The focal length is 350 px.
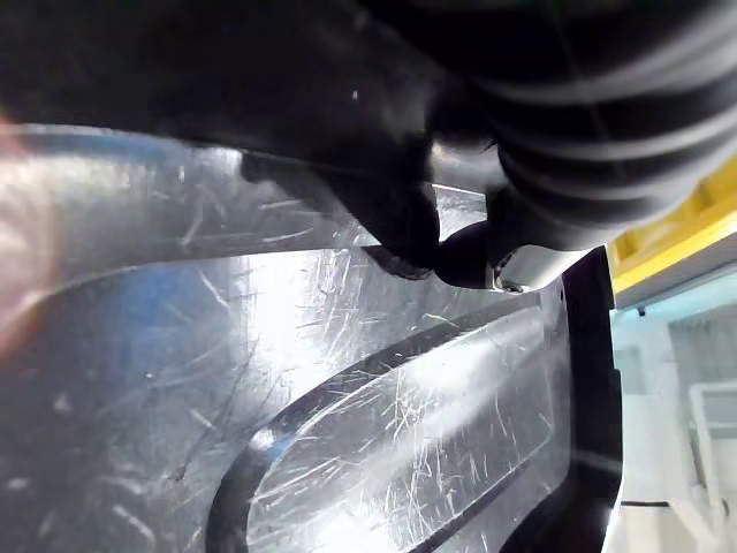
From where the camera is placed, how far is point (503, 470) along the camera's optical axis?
15.9cm

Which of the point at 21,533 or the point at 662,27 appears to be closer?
the point at 662,27

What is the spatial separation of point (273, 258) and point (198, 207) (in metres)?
0.019

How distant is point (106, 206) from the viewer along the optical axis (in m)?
0.063

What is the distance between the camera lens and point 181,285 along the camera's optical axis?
7.6 cm

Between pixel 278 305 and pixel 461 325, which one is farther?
pixel 461 325

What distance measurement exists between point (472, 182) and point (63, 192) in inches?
4.07

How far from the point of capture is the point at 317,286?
9.3cm

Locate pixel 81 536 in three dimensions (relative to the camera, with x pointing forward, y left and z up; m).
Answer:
(0.074, 0.063, -0.053)

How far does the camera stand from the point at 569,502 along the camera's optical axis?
228mm

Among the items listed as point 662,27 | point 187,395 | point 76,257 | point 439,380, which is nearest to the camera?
point 662,27

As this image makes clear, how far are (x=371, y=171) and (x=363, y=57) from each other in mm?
44

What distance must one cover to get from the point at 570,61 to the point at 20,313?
89 millimetres

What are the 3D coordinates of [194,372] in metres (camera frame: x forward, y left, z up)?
(0.080, 0.041, -0.019)

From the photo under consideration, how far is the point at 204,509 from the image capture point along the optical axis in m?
0.087

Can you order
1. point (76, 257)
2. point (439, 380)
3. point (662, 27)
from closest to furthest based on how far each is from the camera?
1. point (662, 27)
2. point (76, 257)
3. point (439, 380)

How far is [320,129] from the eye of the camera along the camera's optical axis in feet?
0.263

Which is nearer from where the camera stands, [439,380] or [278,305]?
[278,305]

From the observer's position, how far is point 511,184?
0.079 m

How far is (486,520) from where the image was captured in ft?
0.505

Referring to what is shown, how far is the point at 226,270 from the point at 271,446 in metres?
0.046

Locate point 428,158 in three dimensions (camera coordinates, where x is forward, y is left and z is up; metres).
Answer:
(0.100, -0.015, 0.037)

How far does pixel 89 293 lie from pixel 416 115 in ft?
0.253
